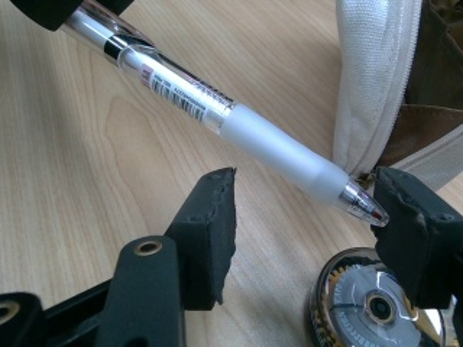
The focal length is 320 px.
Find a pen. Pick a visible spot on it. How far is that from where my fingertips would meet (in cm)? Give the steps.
Where the fingertips would meet: at (303, 191), depth ≈ 11.2 cm
Pen: at (94, 25), depth ≈ 9.5 cm
Forward = object depth − fingertip depth = 9.5 − 11.2 = -1.7 cm
Right of the fingertips ≈ -6.5 cm
Down from the fingertips ≈ -5.2 cm
Straight-line distance = √(forward² + right² + down²) = √((-1.7)² + (-6.5)² + (-5.2)²) = 8.5 cm
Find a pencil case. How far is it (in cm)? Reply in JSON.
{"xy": [459, 65], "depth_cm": 17.1}
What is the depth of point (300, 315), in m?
0.117
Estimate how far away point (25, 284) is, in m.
0.105
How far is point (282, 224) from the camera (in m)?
0.144
